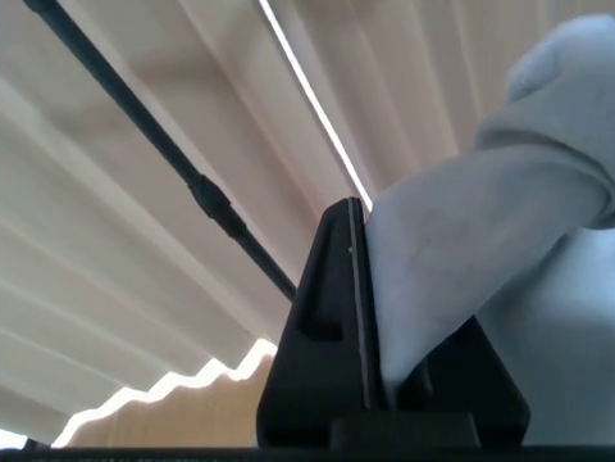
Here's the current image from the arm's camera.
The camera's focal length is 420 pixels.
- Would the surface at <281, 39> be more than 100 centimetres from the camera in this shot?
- no
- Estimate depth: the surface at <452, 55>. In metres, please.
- roughly 0.618 metres
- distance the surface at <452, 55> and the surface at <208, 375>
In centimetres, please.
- roughly 101.5 centimetres
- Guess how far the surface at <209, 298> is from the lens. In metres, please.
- roughly 0.950 metres
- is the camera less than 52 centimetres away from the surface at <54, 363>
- no
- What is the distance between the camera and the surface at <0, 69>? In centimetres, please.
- roughly 56.8 centimetres
